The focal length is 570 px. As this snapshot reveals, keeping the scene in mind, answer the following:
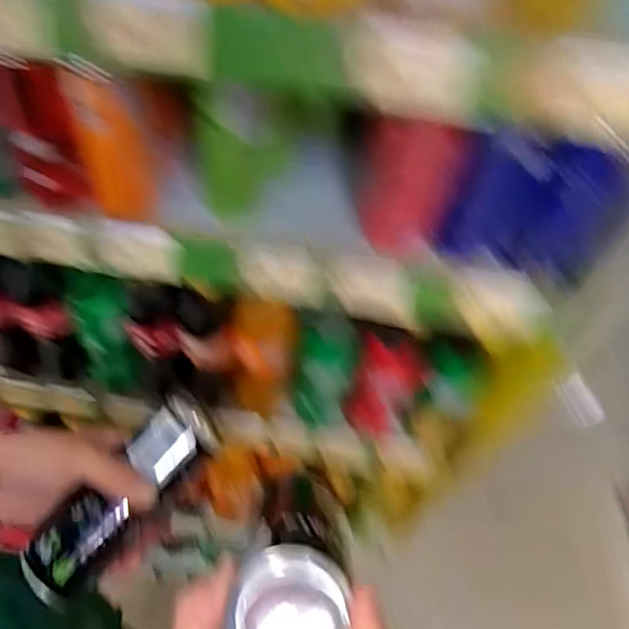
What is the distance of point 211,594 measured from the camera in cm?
26.1

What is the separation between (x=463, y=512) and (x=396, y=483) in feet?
1.999

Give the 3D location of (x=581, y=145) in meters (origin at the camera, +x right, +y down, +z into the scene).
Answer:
(0.168, -0.107, 0.363)

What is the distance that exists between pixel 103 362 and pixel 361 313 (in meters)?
0.346

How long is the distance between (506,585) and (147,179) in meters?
1.133

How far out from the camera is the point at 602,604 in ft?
3.852

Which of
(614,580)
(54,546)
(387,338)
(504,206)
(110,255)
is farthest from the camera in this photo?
(614,580)

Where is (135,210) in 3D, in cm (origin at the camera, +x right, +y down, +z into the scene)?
(-15.7, -9.2, 48.3)

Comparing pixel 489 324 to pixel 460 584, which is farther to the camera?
pixel 460 584

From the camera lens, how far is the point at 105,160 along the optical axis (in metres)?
0.436

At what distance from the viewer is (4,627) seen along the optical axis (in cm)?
37.3

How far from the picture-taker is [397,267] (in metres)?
0.474

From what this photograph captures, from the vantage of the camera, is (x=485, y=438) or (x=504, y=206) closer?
(x=504, y=206)

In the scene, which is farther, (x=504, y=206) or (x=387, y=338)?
(x=387, y=338)

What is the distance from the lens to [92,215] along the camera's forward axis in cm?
46.6

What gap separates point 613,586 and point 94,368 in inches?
42.31

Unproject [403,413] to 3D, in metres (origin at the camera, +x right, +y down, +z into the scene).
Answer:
(0.109, 0.120, 0.720)

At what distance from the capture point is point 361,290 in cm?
48.9

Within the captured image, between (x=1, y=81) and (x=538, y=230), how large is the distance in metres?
0.406

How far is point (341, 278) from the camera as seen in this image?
0.482 m

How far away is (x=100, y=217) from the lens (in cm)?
46.8

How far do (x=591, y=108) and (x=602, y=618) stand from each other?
3.785 feet

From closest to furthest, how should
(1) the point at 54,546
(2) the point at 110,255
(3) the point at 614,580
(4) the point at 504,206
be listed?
(1) the point at 54,546
(4) the point at 504,206
(2) the point at 110,255
(3) the point at 614,580
